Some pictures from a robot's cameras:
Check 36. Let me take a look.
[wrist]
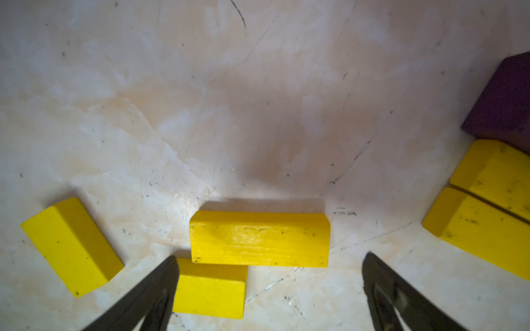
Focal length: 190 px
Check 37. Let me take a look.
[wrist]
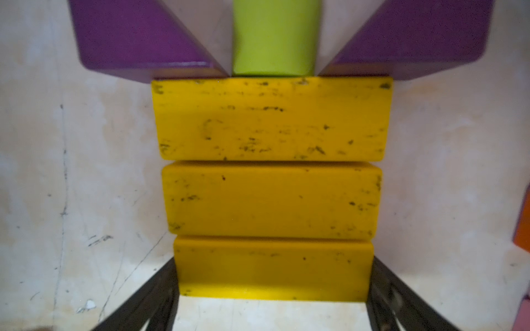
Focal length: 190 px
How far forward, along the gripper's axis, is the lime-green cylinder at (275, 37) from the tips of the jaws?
about 0.5 inches
